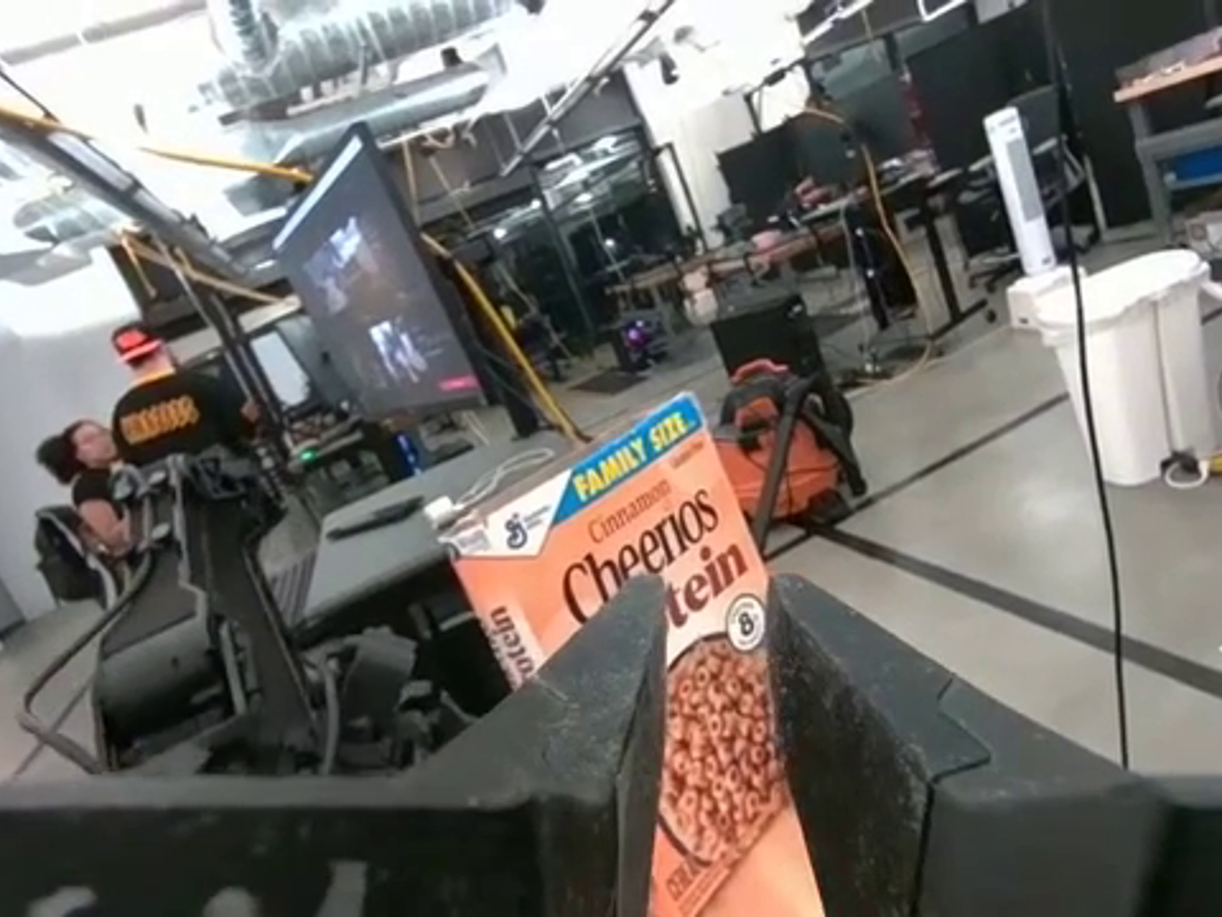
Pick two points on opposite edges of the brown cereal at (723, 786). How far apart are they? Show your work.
Real size ≈ 14.5 cm
Edge pixels: (718, 863), (734, 649)
Apparent size = √((734 − 718)² + (863 − 649)²) = 215 px
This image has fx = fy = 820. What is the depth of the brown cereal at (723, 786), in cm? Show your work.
Distance from the camera = focal length × real size / apparent size = 820 × 14.5 / 215 = 55.3 cm
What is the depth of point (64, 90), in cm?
382.5
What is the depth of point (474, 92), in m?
5.399
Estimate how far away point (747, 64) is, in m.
5.568
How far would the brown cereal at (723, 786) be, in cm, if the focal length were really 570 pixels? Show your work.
Distance from the camera = focal length × real size / apparent size = 570 × 14.5 / 215 = 38.4 cm
